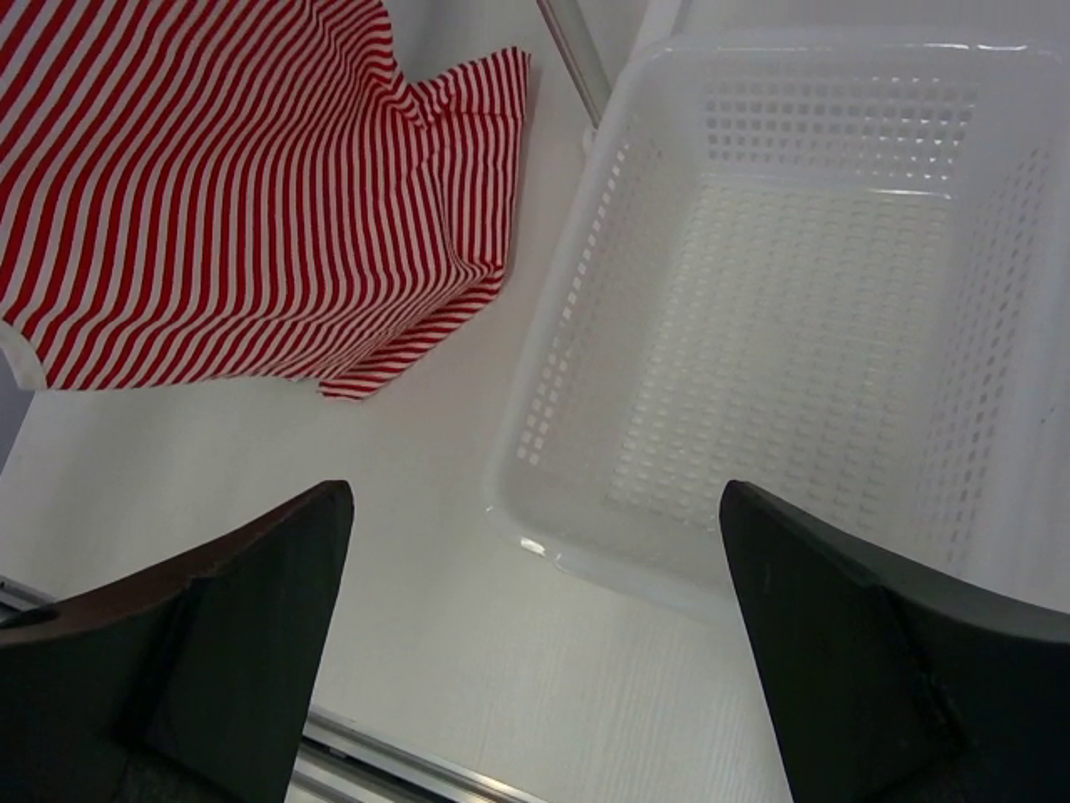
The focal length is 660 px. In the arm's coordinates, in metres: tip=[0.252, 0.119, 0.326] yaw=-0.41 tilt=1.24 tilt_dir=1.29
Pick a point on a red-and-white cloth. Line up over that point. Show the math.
Red-and-white cloth: at (303, 255)
Spot straight below the gripper: (685, 575)
Gap right in the image ~ -0.215 m
Gap up in the image ~ 0.201 m
Image right, in the arm's axes = (cos(yaw), sin(yaw)) = (cos(-0.41), sin(-0.41)) = (0.917, -0.399)
Image up, in the arm's axes = (-sin(yaw), cos(yaw)) = (0.399, 0.917)
Move = gap right * image right + gap up * image up = -0.215 * (0.917, -0.399) + 0.201 * (0.399, 0.917) = (-0.117, 0.270) m
New position = tip + move = (0.252, 0.119) + (-0.117, 0.270) = (0.135, 0.389) m
Length of the move = sqrt((-0.117)**2 + 0.270**2) = 0.294 m
Lined up to begin with (within 0.02 m)? 0.294 >= 0.02, so no
